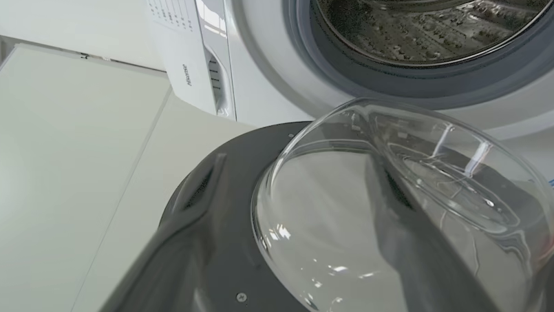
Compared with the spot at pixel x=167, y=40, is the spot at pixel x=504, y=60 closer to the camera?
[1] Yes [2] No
1
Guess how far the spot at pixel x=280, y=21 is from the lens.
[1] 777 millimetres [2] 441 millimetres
2
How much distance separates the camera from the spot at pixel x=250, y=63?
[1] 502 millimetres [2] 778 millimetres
1
